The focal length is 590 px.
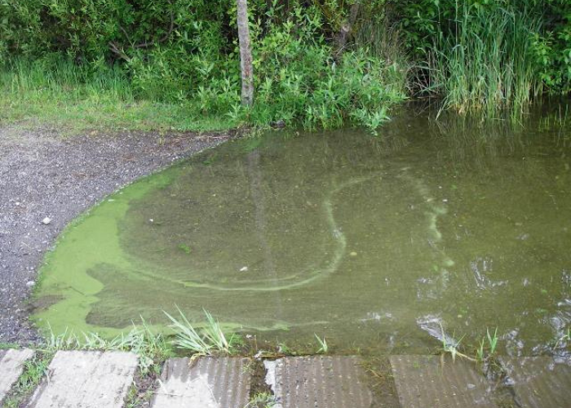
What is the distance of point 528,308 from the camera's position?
116 inches

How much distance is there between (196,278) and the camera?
331cm

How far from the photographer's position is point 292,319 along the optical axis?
2936 millimetres

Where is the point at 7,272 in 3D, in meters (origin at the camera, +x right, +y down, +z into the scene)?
(-1.58, 0.39, 3.37)

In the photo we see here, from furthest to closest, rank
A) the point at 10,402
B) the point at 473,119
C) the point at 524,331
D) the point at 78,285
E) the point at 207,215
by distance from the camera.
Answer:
the point at 473,119 → the point at 207,215 → the point at 78,285 → the point at 524,331 → the point at 10,402

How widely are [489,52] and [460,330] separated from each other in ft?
14.1

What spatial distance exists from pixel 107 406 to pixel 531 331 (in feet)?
6.33

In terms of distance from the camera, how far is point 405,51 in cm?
678

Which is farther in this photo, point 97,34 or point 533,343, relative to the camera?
point 97,34

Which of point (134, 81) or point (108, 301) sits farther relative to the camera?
point (134, 81)

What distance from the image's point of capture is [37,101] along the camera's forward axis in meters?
6.20

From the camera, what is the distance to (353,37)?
21.5 feet

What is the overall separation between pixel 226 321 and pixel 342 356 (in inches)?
25.5

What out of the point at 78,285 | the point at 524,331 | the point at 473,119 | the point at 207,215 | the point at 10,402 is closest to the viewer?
the point at 10,402

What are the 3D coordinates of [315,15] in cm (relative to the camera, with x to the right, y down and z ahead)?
(30, -190, 593)

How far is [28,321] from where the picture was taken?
9.75 feet

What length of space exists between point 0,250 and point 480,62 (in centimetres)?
494

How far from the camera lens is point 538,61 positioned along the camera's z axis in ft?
19.8

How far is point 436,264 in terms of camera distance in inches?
132

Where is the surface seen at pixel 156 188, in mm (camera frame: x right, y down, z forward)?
(-982, -115, 4484)

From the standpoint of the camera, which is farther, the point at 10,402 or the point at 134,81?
the point at 134,81

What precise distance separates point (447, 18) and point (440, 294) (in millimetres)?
4406

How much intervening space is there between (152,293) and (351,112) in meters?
3.20
